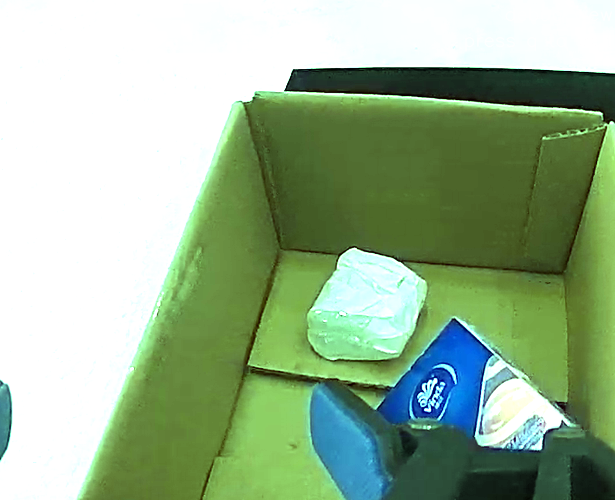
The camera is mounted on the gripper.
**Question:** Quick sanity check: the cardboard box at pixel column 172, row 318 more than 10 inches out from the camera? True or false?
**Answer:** false

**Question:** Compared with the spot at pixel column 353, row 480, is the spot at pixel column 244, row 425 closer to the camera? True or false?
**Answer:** false

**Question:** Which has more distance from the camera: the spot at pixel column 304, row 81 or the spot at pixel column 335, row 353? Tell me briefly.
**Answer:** It's the spot at pixel column 304, row 81.

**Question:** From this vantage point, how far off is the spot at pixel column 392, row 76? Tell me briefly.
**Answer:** Somewhere near 13.8 inches.

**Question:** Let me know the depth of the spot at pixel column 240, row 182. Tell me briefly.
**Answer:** Roughly 9.5 inches from the viewpoint.

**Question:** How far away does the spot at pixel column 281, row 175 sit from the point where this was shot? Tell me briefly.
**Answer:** Looks like 10.6 inches.

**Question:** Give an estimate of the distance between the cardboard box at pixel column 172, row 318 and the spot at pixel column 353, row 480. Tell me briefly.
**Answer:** I'd say 3.7 inches.

